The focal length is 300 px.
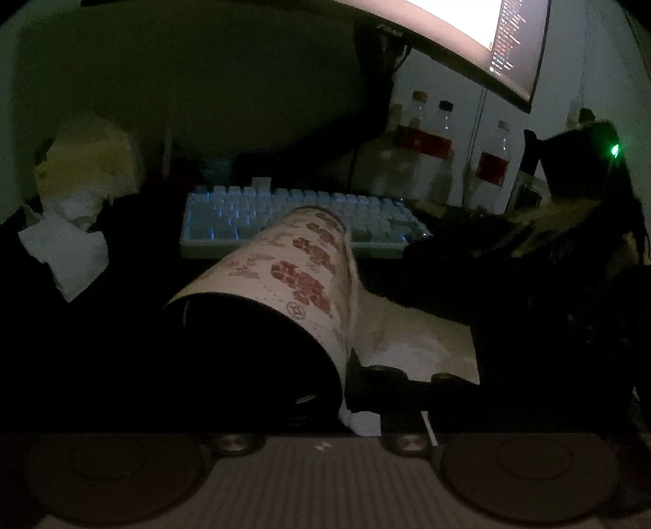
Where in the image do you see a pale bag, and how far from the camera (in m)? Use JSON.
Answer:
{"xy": [85, 167], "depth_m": 0.284}

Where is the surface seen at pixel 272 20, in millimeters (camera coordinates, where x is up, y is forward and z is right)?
(461, 388, -86)

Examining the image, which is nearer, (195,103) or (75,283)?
(75,283)

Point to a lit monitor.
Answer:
(467,32)

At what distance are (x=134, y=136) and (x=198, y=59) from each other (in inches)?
7.95

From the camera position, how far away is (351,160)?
0.596 metres

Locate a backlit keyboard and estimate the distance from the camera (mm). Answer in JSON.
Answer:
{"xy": [234, 218], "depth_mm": 307}

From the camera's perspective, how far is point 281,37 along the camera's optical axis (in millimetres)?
413

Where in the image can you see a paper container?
(301,268)

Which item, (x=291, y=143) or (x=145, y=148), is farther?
(x=291, y=143)

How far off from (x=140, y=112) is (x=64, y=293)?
1.311ft

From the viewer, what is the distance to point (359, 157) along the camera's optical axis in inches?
23.84

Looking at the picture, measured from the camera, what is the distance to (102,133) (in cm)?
29.0

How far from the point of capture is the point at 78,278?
197mm

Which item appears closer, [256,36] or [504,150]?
[256,36]

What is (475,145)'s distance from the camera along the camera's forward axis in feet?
2.196

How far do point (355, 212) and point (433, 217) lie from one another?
214mm

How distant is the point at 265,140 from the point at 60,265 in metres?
0.435

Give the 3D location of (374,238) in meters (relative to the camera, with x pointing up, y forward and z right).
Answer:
(0.048, 0.349, 0.063)

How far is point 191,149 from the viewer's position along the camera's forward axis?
0.484m

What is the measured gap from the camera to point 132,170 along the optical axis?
0.322 metres
